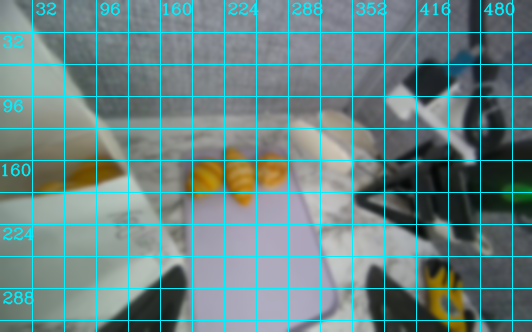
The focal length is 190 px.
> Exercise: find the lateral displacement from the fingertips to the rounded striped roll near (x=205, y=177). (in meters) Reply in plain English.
Close to 0.133 m left.
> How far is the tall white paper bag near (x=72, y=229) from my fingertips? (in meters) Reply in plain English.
Estimated at 0.139 m.
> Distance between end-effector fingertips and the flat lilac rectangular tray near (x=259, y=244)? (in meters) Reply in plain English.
About 0.303 m from the flat lilac rectangular tray near (x=259, y=244).
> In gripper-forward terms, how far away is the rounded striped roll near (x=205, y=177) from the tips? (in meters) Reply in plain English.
It's 0.267 m.
